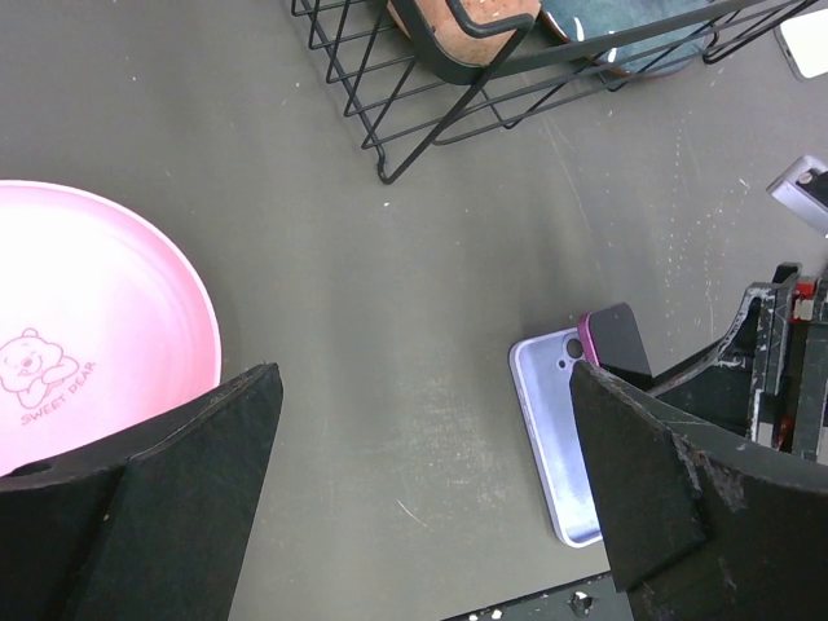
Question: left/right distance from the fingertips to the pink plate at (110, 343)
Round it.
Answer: From here, 18 centimetres to the left.

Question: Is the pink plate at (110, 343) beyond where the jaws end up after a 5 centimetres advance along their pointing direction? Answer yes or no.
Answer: yes

